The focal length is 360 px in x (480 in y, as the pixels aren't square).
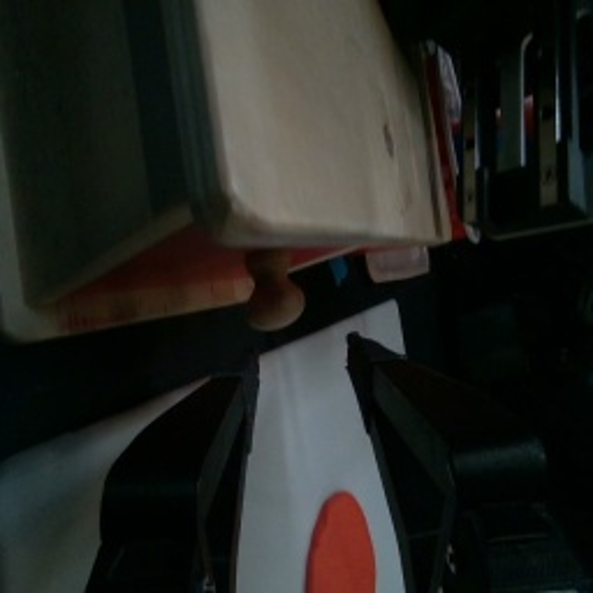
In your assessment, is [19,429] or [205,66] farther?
[19,429]

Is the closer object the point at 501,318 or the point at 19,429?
the point at 19,429

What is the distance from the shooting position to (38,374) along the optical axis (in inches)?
4.69

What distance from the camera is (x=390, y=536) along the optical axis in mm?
279

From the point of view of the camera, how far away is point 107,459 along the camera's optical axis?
0.131 metres

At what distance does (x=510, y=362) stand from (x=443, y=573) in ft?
1.577

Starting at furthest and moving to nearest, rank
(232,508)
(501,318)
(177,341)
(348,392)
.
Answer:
1. (501,318)
2. (348,392)
3. (177,341)
4. (232,508)

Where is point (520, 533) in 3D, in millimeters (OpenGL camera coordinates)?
(42, -34, -68)

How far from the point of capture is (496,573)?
0.063 meters

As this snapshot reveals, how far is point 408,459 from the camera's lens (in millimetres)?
112

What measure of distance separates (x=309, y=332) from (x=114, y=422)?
133 mm

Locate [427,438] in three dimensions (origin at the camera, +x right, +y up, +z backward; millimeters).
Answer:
(29, -24, -81)

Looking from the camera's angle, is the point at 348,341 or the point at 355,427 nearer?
the point at 348,341

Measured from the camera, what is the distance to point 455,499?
0.071 meters

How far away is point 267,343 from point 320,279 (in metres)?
0.070

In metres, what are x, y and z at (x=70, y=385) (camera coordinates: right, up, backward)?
(-0.080, -0.023, -0.126)

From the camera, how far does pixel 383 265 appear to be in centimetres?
33.9

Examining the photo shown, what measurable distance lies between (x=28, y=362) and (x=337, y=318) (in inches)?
7.68

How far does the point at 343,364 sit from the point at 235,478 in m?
0.166

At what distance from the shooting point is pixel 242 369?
119 millimetres

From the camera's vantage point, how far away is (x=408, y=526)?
102 mm

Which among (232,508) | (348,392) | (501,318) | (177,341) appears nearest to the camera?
(232,508)

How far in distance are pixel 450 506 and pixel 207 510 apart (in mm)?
50
